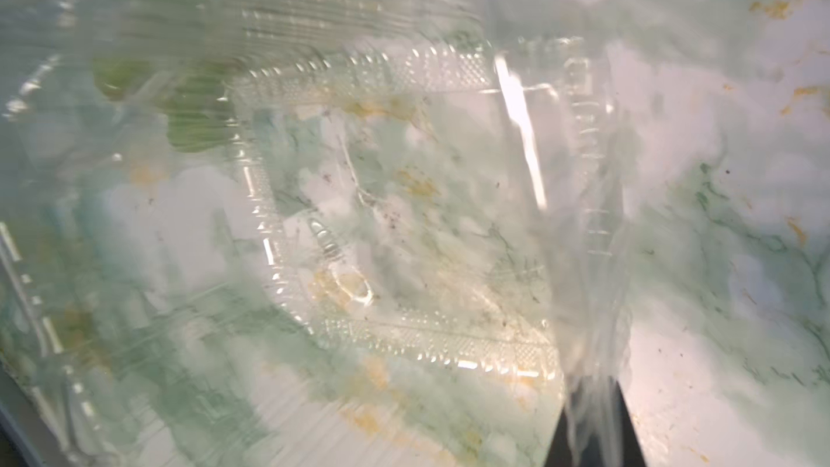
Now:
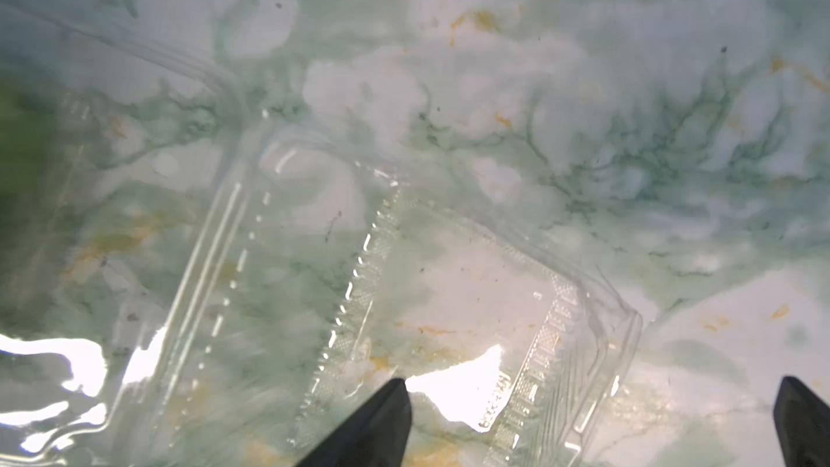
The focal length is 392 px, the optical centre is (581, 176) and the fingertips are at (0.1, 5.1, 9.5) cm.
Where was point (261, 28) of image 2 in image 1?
out of view
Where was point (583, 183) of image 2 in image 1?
out of view
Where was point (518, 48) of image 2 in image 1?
out of view
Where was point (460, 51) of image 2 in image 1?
[789, 125]
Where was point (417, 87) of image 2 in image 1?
[716, 135]
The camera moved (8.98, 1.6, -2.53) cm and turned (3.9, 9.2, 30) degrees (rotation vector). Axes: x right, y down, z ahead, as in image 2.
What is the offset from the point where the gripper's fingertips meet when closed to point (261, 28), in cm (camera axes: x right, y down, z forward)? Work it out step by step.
In image 1: out of view, so can't triangulate
Depth ≈ 18.2 cm
Right of the camera ≈ -15.0 cm
Down from the camera ≈ -6.5 cm
Offset = (right, down, depth) - fingertips = (-15.0, -6.5, 18.2) - (0.1, 5.1, 9.5) = (-15.1, -11.6, 8.7) cm
Would closing now pinch that exact spot? no
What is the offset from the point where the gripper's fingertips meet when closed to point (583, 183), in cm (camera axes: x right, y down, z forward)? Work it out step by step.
In image 1: out of view, so can't triangulate
Depth ≈ 17.2 cm
Right of the camera = (x - centre x) * depth / focal length = (583 - 581) * 17.2 / 392 = 0.1 cm
Down from the camera = (y - centre y) * depth / focal length = (183 - 176) * 17.2 / 392 = 0.3 cm
Offset = (right, down, depth) - fingertips = (0.1, 0.3, 17.2) - (0.1, 5.1, 9.5) = (0.0, -4.8, 7.7) cm
Would closing now pinch that exact spot? no
